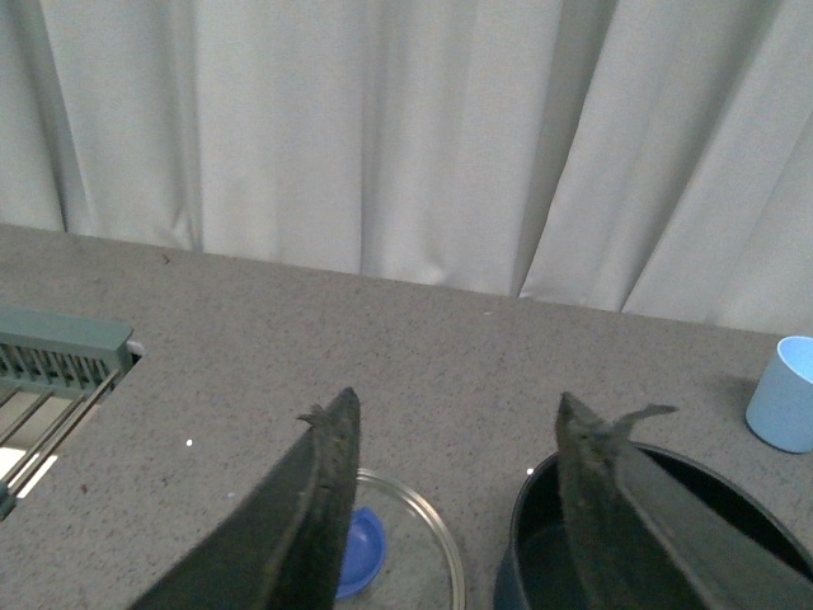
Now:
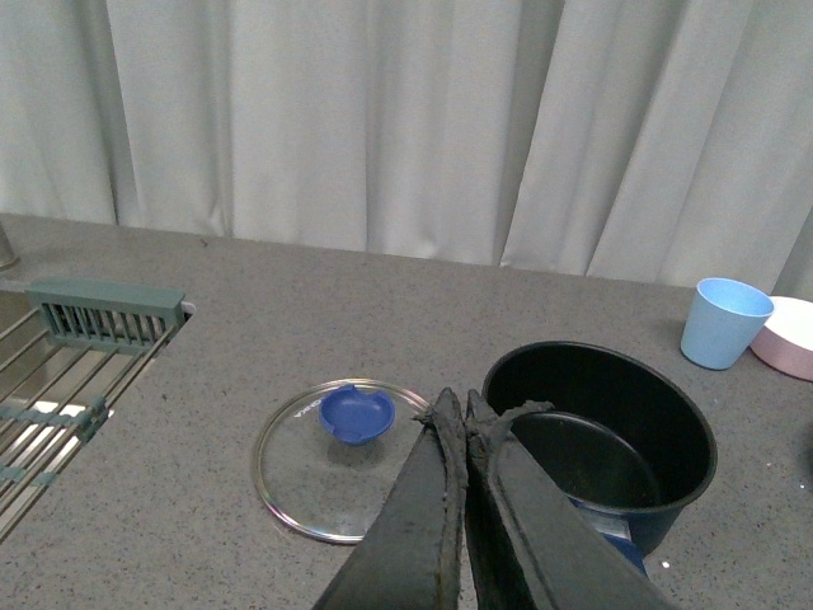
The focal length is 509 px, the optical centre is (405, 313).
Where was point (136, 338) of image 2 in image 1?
[74, 379]
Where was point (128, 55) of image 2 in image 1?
[63, 26]
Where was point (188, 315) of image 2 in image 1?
[136, 358]
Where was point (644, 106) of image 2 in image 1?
[715, 111]
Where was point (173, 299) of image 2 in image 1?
[117, 337]
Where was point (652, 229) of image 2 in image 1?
[708, 262]
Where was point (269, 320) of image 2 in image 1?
[235, 371]
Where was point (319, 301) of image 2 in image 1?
[299, 344]
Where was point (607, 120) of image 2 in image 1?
[665, 127]
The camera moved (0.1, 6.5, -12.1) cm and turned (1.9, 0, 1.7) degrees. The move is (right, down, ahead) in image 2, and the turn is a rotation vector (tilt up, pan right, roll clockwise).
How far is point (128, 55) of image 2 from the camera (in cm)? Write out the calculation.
Same point in image 1: (63, 26)
Lens distortion: small
Corrected for the turn = (63, 26) rotated by (-1.9, 0, -1.7) degrees = (61, 58)
Disparity in x = 61 - 128 = -67 px
Pixels from centre = 61 - 405 = -344 px
Depth = (focal length * move right - pixels from centre * move ahead) / disparity = (509 * 0.1 - (-344) * (-12.1)) / (-67) = (50.9 - 4162.4) / (-67) = -4111.5 / (-67) = 61.4 cm
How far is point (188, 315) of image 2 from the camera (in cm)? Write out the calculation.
Same point in image 1: (136, 358)
Lens distortion: small
Corrected for the turn = (136, 358) rotated by (-1.9, 0, -1.7) degrees = (137, 383)
Disparity in y = 383 - 315 = 68 px
Pixels from centre = 383 - 313 = 70 px
Depth = (focal length * move down - pixels from centre * move ahead) / disparity = (509 * 6.5 - 70 * (-12.1)) / 68 = (3308.5 - (-847)) / 68 = 4155.5 / 68 = 61.1 cm
